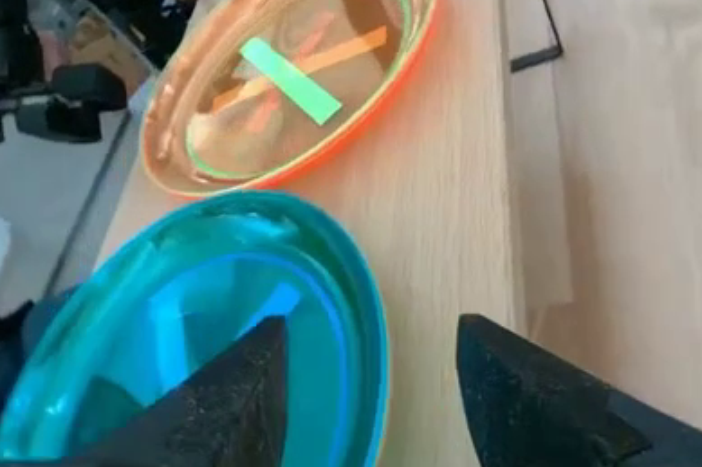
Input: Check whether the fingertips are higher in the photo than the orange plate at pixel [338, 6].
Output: No.
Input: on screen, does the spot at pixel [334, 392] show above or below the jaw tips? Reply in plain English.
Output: In the image, the spot at pixel [334, 392] is below the jaw tips.
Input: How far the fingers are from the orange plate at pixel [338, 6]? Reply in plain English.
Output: The gap from the gripper tips to the orange plate at pixel [338, 6] is around 21.2 cm.
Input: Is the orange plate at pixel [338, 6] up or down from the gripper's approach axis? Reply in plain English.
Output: In the tool frame, pointing straight at the orange plate at pixel [338, 6] requires the gripper to move up.
